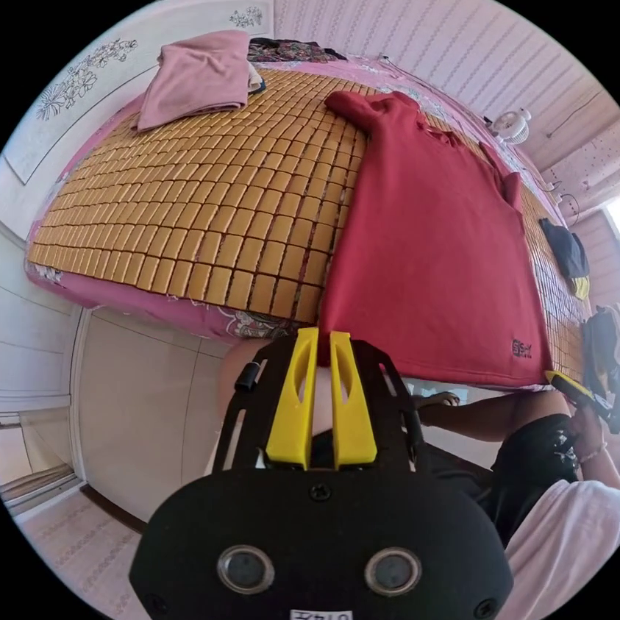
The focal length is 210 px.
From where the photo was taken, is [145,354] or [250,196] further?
[145,354]

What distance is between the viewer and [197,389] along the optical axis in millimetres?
659

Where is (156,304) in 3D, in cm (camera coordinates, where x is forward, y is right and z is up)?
(21.6, -18.9, 1.0)

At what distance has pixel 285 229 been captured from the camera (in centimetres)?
23.1

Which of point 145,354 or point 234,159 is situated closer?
point 234,159

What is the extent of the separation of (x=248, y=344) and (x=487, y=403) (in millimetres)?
656

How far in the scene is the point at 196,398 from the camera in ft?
2.132

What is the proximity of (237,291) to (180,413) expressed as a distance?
713 millimetres

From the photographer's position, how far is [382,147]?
10.89 inches

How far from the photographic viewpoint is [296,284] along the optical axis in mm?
215

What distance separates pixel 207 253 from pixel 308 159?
204mm

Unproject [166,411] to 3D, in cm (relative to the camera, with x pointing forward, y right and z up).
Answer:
(62.3, -56.0, -36.9)

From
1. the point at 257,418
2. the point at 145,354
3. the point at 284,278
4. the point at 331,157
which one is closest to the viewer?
the point at 257,418

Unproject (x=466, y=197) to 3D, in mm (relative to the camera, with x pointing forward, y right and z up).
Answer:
(309, 308, 238)

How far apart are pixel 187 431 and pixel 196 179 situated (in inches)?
31.25

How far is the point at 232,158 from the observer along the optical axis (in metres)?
0.257

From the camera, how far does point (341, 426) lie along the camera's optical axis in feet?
0.212

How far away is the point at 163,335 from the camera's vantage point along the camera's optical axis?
68.8cm

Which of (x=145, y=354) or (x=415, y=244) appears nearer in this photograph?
(x=415, y=244)

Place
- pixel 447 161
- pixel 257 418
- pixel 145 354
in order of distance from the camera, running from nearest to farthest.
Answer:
pixel 257 418 → pixel 447 161 → pixel 145 354

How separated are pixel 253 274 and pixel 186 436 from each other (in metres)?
0.763

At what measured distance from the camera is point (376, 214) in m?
0.242

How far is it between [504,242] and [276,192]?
1.459 ft
